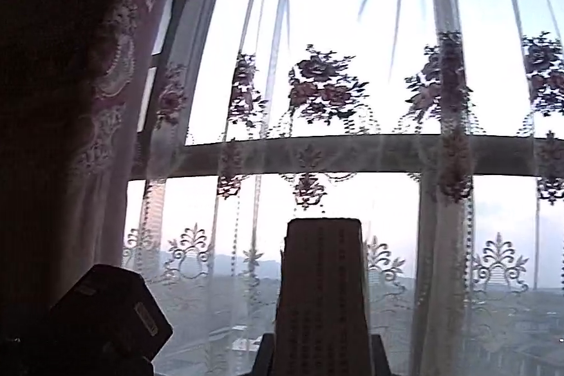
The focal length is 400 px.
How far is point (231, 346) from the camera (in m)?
0.78
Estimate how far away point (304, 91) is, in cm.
76.1
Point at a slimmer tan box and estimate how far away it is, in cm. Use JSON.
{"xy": [322, 336], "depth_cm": 9.6}
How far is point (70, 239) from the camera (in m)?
0.62
